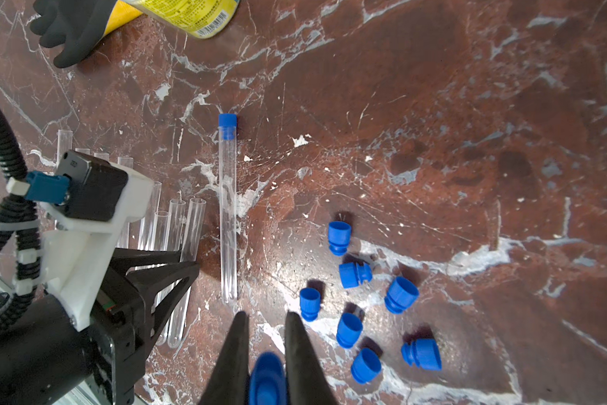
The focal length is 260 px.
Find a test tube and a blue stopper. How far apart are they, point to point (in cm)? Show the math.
Test tube: pixel (228, 119), depth ≈ 22.3 cm
Blue stopper: pixel (402, 295), depth ≈ 16.6 cm
Offset in the image plane ≈ 16.4 cm
Depth offset = 22.3 − 16.6 = 5.7 cm
Total distance = √(offset in the image plane² + depth offset²) = √(16.4² + 5.7²) = 17.4 cm
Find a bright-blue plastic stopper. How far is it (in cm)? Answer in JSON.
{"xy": [350, 324], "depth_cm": 18.6}
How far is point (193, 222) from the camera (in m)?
0.260
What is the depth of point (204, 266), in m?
0.259
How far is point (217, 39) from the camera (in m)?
0.236
